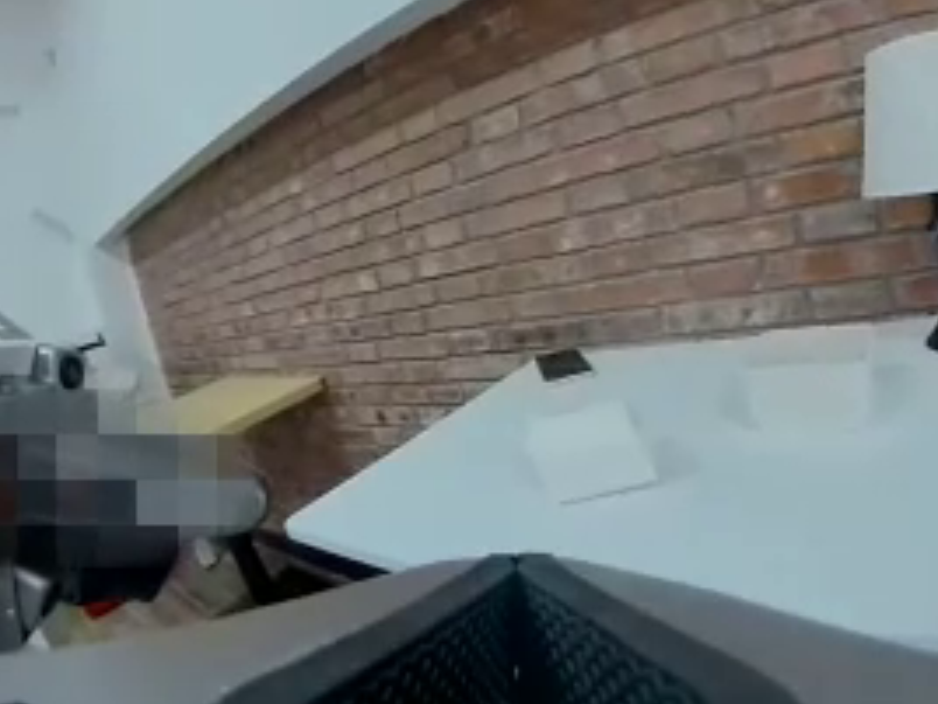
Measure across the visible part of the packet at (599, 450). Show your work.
True size ≈ 10.0 cm
Edges: (534, 467), (643, 440)
Size in pixels = √((643 - 534)² + (467 - 440)²) = 112 px
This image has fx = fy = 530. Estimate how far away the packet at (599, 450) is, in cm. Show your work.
Depth = focal length · true size / size in pixels = 530 · 10.0 / 112 = 47.3 cm
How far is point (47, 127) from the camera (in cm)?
192.2
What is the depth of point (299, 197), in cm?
133.8
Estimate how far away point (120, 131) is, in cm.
160.6
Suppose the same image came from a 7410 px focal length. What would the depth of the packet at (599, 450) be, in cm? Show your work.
Depth = focal length · true size / size in pixels = 7410 · 10.0 / 112 = 661.6 cm
